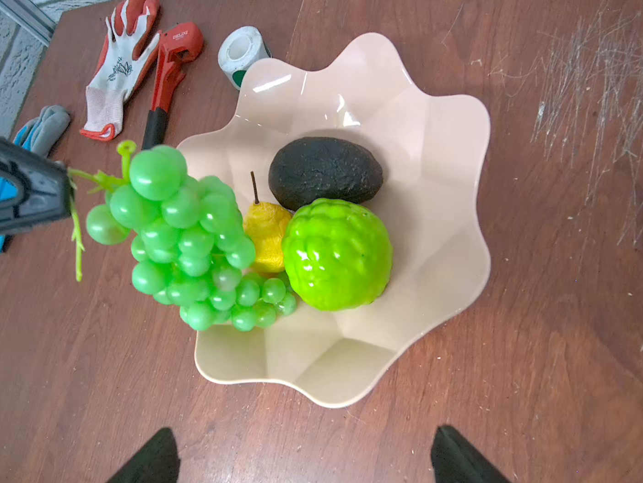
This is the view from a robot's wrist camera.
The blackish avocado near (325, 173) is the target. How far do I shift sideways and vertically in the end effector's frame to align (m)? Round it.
It's 0.02 metres to the right and 0.04 metres up.

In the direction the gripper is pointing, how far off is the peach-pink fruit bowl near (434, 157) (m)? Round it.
Roughly 0.16 metres ahead of the tips.

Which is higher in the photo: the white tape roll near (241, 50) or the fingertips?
In the photo, the white tape roll near (241, 50) appears higher than the fingertips.

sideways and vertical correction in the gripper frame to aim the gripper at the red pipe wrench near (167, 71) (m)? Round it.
The alignment correction needed for the red pipe wrench near (167, 71) in the end effector's frame is 0.17 metres to the left and 0.12 metres up.

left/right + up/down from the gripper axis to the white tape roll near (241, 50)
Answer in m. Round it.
In the gripper's own frame, pointing the fingers straight at the white tape roll near (241, 50) calls for a shift of 0.06 metres to the left and 0.13 metres up.

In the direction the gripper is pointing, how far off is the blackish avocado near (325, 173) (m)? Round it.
Roughly 0.17 metres ahead of the tips.

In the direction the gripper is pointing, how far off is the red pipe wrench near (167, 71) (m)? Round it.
Roughly 0.38 metres ahead of the tips.

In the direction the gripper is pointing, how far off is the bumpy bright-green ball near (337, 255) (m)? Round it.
Roughly 0.11 metres ahead of the tips.

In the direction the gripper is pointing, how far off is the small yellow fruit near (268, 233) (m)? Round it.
Roughly 0.16 metres ahead of the tips.

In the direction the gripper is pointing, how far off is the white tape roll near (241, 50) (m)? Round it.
Roughly 0.34 metres ahead of the tips.

